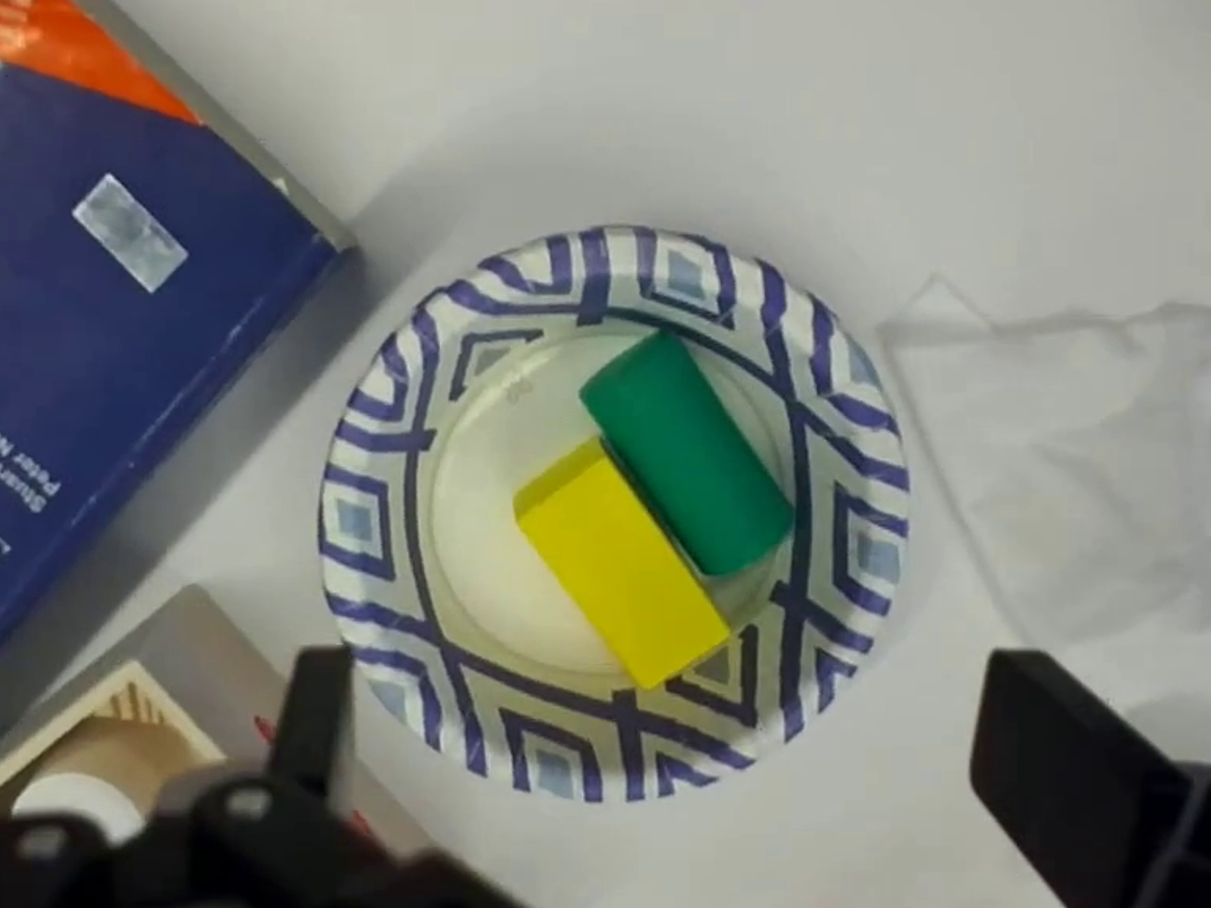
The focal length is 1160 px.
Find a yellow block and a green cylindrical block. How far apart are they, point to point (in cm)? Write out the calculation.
Yellow block: at (587, 522), depth ≈ 30.5 cm
Green cylindrical block: at (699, 475), depth ≈ 30.2 cm
Gap across the image ≈ 3.1 cm
Depth gap = 30.5 - 30.2 = 0.3 cm
Straight-line distance = √(gap across the image² + depth gap²) = √(3.1² + 0.3²) = 3.1 cm
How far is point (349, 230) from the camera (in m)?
0.313
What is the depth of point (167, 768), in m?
0.326
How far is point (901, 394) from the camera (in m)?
0.316
